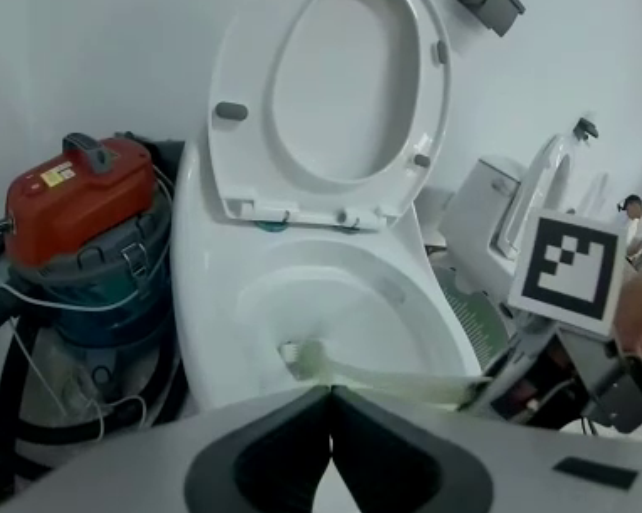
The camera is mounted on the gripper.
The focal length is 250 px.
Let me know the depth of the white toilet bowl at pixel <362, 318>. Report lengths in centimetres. 46.7 centimetres
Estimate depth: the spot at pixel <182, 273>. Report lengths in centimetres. 25.8 centimetres
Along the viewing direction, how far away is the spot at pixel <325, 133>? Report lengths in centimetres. 36.2 centimetres
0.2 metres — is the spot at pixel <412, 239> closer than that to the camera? no
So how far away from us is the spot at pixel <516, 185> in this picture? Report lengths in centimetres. 63.6 centimetres
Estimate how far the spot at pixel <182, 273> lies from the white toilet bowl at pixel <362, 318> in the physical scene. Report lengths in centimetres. 32.7 centimetres
